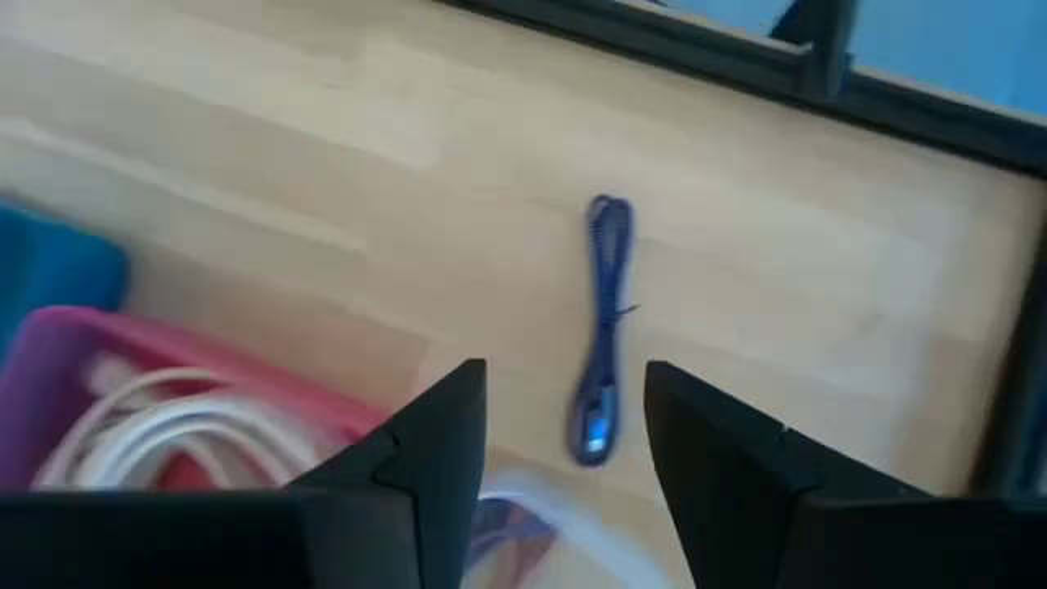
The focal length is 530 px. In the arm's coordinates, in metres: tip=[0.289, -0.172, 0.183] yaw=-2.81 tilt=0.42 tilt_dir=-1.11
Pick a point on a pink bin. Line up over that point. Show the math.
Pink bin: pixel (67, 332)
Going straight down, the gripper lands at: (559, 343)
Gap right in the picture ~ -0.251 m
Gap up in the picture ~ 0.005 m
Picture right, in the arm's axes = (cos(yaw), sin(yaw)) = (cos(-2.81), sin(-2.81)) = (-0.946, -0.326)
Picture up, in the arm's axes = (-sin(yaw), cos(yaw)) = (0.326, -0.946)
Move = gap right * picture right + gap up * picture up = -0.251 * (-0.946, -0.326) + 0.005 * (0.326, -0.946) = (0.239, 0.077) m
New position = tip + move = (0.289, -0.172) + (0.239, 0.077) = (0.528, -0.095) m
Distance to move = sqrt(0.239**2 + 0.077**2) = 0.251 m
Already lined up (within 0.02 m)? 0.251 >= 0.02, so no
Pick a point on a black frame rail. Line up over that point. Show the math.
Black frame rail: pixel (794, 71)
Going straight down, the gripper lands at: (559, 343)
Gap right in the picture ~ 0.131 m
Gap up in the picture ~ 0.152 m
Picture right, in the arm's axes = (cos(yaw), sin(yaw)) = (cos(-2.81), sin(-2.81)) = (-0.946, -0.326)
Picture up, in the arm's axes = (-sin(yaw), cos(yaw)) = (0.326, -0.946)
Move = gap right * picture right + gap up * picture up = 0.131 * (-0.946, -0.326) + 0.152 * (0.326, -0.946) = (-0.074, -0.186) m
New position = tip + move = (0.289, -0.172) + (-0.074, -0.186) = (0.215, -0.358) m
Distance to move = sqrt((-0.074)**2 + (-0.186)**2) = 0.200 m
Already lined up (within 0.02 m)? 0.200 >= 0.02, so no
